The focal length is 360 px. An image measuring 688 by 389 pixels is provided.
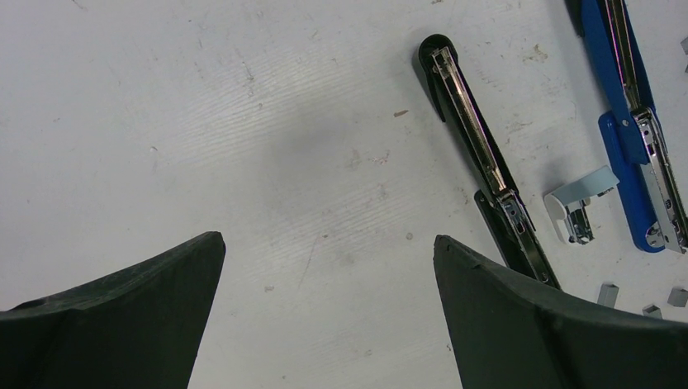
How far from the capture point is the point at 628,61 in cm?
28.3

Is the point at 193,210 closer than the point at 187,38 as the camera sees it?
No

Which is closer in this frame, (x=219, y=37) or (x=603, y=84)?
(x=219, y=37)

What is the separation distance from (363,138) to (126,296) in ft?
0.794

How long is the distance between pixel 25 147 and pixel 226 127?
0.157 meters

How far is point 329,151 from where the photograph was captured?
302 mm

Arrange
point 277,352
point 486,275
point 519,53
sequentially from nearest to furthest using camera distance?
point 486,275 < point 519,53 < point 277,352

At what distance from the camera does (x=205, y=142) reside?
0.290 meters

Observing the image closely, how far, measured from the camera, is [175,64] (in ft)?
0.897

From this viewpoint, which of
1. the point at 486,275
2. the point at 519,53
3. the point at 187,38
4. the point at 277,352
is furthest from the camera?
the point at 277,352

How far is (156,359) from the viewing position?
0.095m

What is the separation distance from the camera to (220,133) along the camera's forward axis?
0.949 ft

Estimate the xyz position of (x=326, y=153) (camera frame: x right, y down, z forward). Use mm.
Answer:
(-15, -35, 302)

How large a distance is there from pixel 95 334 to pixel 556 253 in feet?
1.247

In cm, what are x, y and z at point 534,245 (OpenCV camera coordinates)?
(16.7, 4.5, 31.3)

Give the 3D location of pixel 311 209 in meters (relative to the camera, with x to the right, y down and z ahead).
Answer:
(-0.028, 0.013, 0.312)

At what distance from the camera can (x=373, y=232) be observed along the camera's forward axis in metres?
0.323

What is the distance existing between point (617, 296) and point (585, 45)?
0.836 feet

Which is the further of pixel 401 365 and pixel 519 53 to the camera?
pixel 401 365

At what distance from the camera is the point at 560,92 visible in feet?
1.023

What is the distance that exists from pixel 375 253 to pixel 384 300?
0.049 meters

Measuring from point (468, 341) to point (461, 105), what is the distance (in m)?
0.210

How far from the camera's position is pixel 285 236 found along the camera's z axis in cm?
31.6
